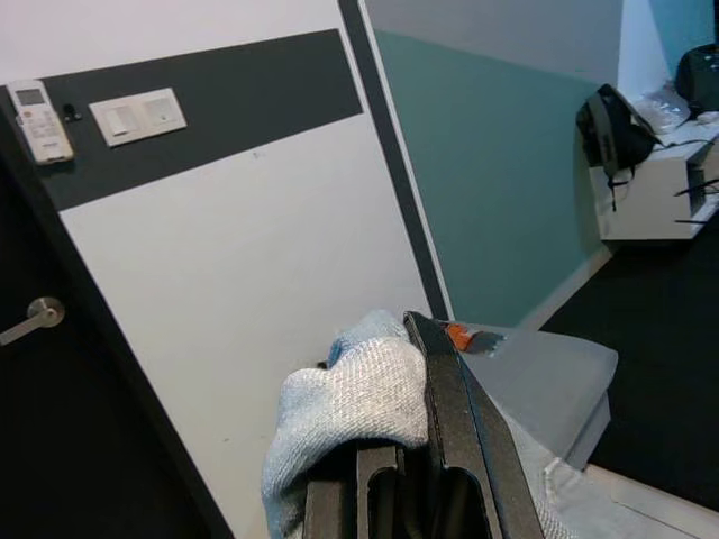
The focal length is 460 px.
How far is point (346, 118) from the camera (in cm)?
119.6
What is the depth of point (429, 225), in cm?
140.5
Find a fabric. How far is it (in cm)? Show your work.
Pixel: (367, 395)
Edges: (262, 480), (423, 358)
Span in pixels = √((423 − 262)² + (480 − 358)²) = 202 px
True span ≈ 3.3 cm
Distance from the camera = focal length × true span / span in pixels = 460 × 3.3 / 202 = 7.5 cm
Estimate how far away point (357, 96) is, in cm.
121.4
